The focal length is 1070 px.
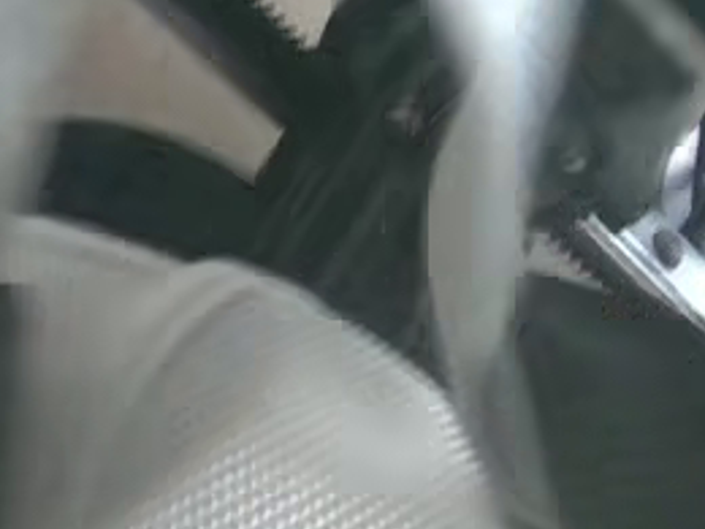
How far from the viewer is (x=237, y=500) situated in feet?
0.316

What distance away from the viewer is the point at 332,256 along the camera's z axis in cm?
15.3

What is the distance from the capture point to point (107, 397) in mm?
98

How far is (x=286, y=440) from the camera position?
101 millimetres

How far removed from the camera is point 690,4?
0.141 metres

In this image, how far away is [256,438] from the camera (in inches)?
3.95

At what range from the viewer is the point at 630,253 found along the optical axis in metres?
0.172

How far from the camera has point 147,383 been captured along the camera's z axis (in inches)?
3.94
